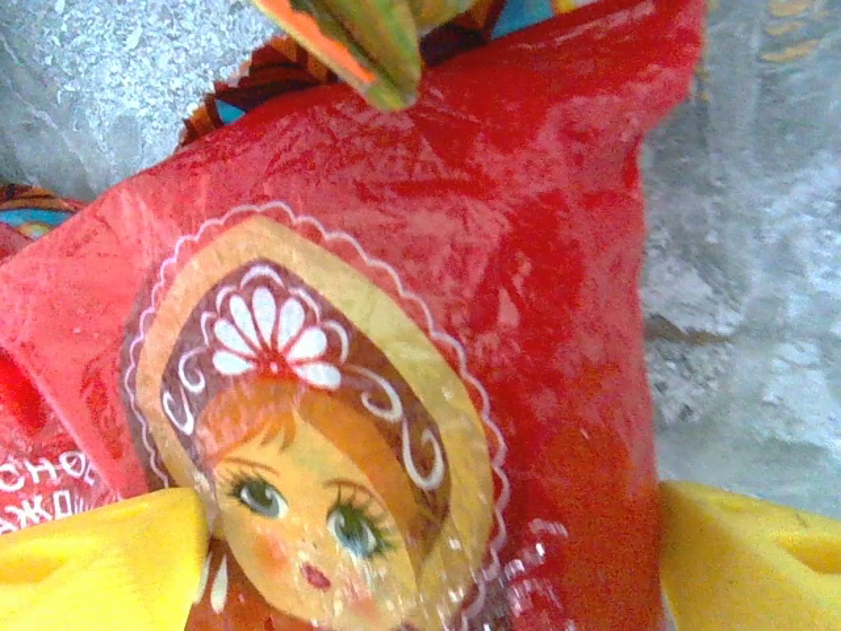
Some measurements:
On the wrist cam picture, the red packet at pixel (351,321) is away from where the fingers aim, vertically, by 0.04 m up.
The side-to-side move that centers the gripper on the red packet at pixel (351,321) is 0.01 m to the left.
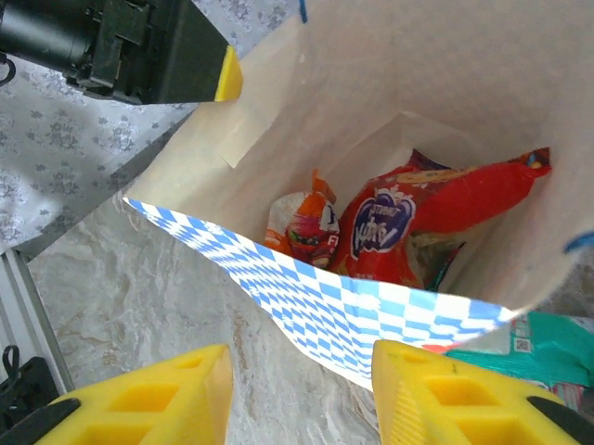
On the wrist cam picture, the bag at pixel (471,82) is away from where the fingers aim, vertically, by 0.05 m up.
The side-to-side move that centers the gripper on the teal packet at pixel (545,349) is 0.22 m to the right.
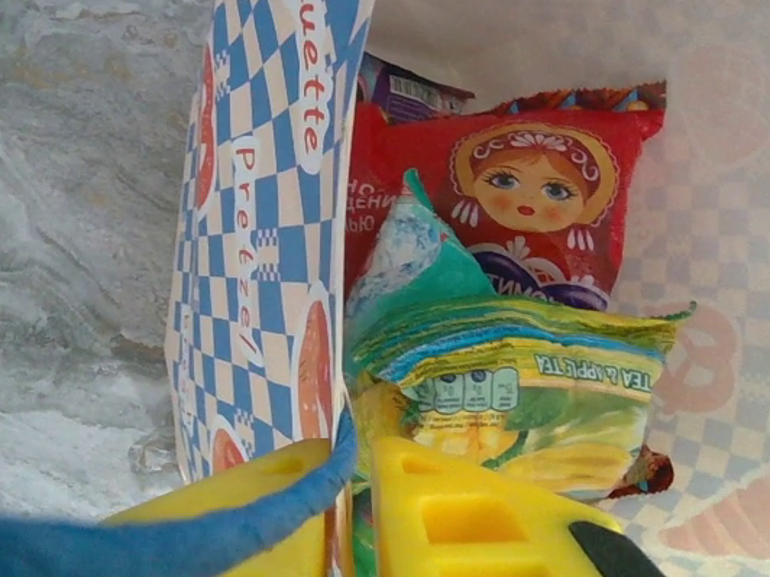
The side-to-side move that centers the gripper on the red doll-face packet at pixel (529,184) is 0.07 m to the right.
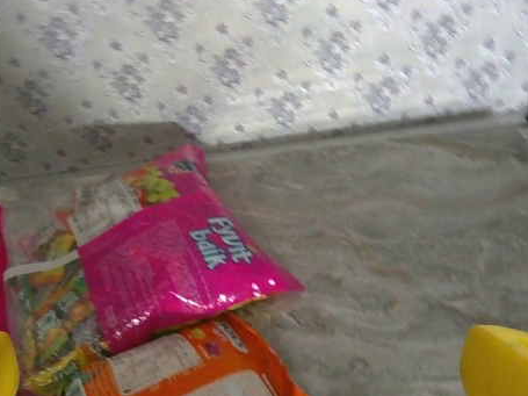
The side-to-side move that centers the gripper on the orange packet at pixel (205,391) is 0.02 m to the left.
